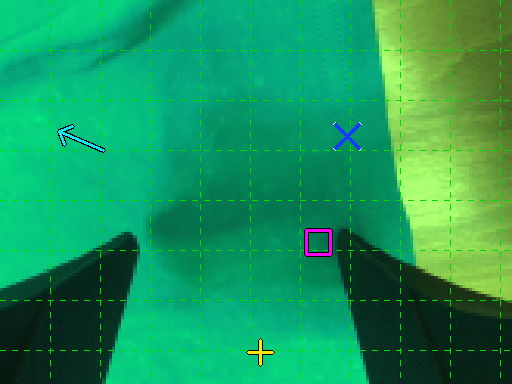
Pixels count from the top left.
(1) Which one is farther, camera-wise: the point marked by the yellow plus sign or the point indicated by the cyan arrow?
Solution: It would be the point marked by the yellow plus sign.
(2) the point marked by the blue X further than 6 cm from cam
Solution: Yes.
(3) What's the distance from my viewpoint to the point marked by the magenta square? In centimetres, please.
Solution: 15 cm.
